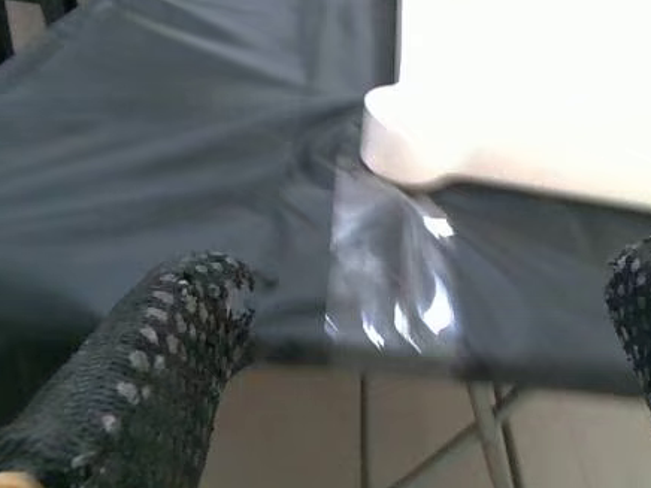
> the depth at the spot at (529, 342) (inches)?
9.2 in
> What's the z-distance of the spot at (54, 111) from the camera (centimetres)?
34.0 cm
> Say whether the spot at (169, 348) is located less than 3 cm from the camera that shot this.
Nope
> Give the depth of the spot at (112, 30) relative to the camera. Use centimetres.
44.8 cm
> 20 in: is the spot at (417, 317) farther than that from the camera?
Nope
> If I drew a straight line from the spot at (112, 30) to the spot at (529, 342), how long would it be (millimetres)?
370 mm
